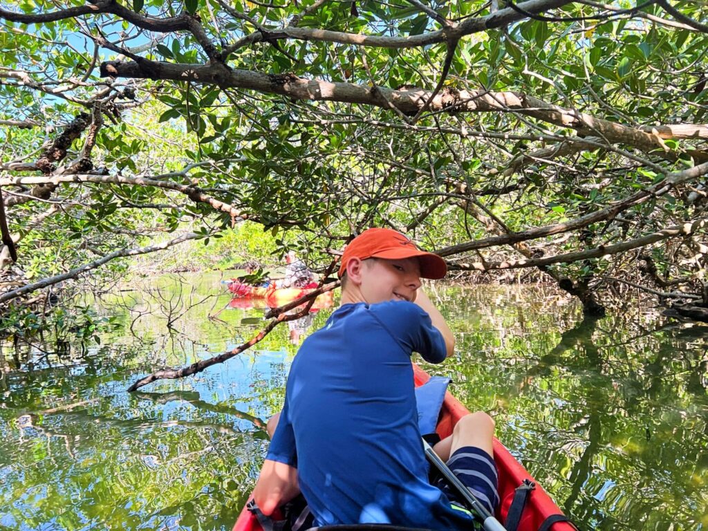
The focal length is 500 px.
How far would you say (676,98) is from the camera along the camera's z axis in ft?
9.00

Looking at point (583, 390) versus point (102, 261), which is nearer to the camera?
point (583, 390)

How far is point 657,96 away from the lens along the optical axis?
264 centimetres

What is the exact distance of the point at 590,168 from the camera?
391 centimetres

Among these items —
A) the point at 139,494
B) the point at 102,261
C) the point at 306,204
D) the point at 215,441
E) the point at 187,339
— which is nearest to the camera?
the point at 139,494

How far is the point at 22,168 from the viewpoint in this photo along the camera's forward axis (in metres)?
3.54

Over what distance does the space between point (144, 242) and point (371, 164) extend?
7611 millimetres

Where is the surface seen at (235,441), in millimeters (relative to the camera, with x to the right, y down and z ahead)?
(-833, 1237, 3533)

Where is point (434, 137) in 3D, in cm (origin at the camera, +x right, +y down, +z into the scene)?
(68, -108, 425)

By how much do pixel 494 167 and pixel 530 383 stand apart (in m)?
2.03

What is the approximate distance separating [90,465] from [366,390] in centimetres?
264

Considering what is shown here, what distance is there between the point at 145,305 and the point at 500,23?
13.8 metres

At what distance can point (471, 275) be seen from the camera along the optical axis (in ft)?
51.0

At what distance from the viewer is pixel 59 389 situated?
5.24 meters

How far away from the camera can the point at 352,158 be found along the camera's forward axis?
5.35m

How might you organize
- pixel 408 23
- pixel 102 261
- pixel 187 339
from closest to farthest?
pixel 408 23 → pixel 102 261 → pixel 187 339

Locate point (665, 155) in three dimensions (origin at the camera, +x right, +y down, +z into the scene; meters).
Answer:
(1.73, -0.61, 2.79)

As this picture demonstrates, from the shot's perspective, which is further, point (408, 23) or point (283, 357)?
point (283, 357)

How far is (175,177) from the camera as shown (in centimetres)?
404

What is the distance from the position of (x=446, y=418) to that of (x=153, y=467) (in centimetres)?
185

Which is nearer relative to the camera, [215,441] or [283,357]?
[215,441]

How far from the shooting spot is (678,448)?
314cm

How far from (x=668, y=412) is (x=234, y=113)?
3907 millimetres
